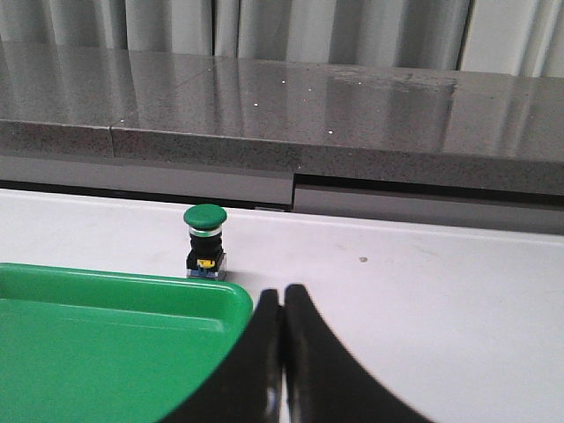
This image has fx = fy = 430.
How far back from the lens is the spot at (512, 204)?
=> The camera is 53.0 centimetres from the spot at (512, 204).
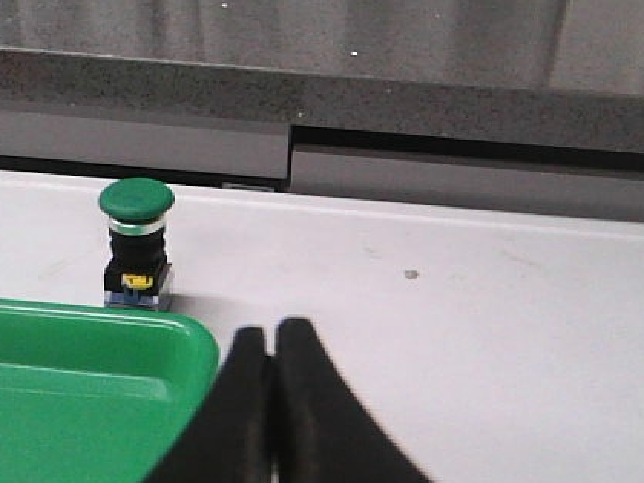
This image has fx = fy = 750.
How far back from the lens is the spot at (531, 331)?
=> The camera is 44.0 centimetres from the spot at (531, 331).
